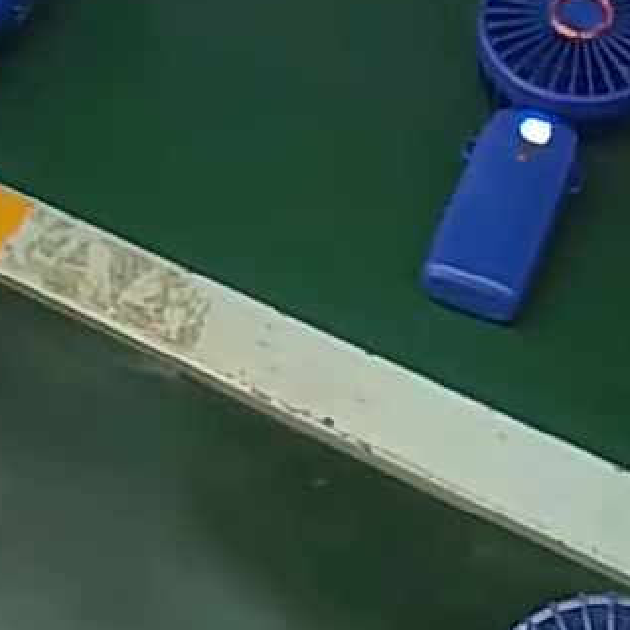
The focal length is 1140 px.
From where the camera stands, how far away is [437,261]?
47.9 cm

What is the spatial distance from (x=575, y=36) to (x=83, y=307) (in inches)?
9.69

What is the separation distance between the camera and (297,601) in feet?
1.360

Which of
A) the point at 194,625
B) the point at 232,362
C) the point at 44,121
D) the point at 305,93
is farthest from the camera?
the point at 305,93

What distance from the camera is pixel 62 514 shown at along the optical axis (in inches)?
17.06

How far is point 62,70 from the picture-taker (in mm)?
585

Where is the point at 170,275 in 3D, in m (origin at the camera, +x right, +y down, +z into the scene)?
(-0.061, -0.017, 0.484)

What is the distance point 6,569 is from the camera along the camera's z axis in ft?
1.398

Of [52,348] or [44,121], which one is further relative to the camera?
[44,121]

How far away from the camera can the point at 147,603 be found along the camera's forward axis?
1.365ft

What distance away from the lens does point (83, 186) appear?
1.989 feet

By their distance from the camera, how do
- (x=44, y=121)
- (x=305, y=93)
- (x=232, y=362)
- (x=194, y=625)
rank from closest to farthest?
(x=194, y=625) → (x=232, y=362) → (x=44, y=121) → (x=305, y=93)

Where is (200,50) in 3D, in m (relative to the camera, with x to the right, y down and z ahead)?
(-0.063, -0.145, 0.636)

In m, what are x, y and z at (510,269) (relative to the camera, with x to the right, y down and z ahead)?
(0.081, -0.018, 0.478)

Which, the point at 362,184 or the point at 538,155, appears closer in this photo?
the point at 538,155

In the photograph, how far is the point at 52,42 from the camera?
0.578 m

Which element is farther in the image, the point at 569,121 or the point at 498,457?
the point at 569,121

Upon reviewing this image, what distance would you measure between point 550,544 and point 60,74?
0.341 m

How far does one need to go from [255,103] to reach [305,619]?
0.345m

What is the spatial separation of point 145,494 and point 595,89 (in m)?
0.262

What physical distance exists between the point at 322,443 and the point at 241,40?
296mm

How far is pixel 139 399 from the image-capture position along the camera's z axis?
0.450m

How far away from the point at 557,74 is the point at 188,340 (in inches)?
7.88
